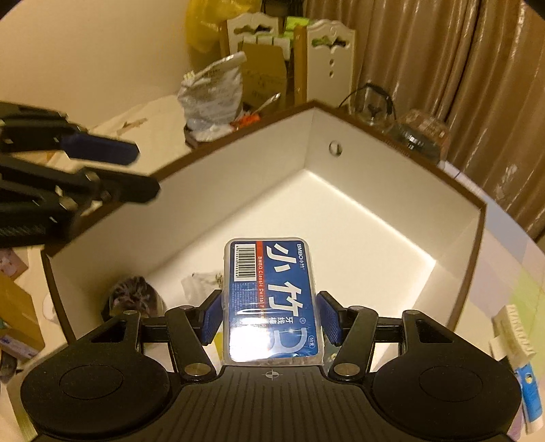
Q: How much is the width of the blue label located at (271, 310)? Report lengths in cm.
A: 4.1
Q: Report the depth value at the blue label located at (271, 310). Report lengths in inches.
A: 4.6
